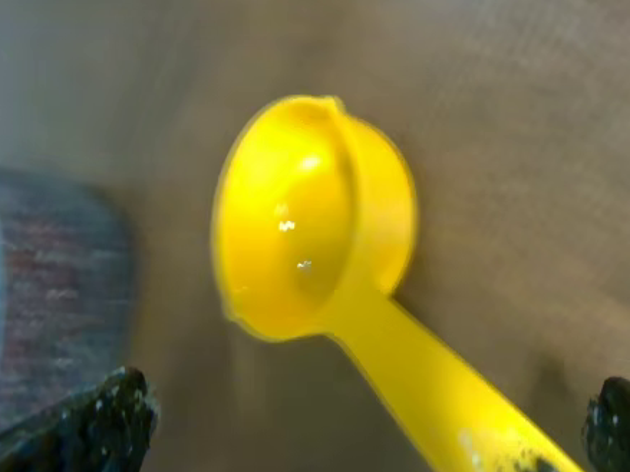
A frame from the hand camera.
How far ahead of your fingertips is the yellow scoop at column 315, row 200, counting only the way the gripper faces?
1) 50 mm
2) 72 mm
2)
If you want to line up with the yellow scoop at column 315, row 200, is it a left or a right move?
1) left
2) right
1)
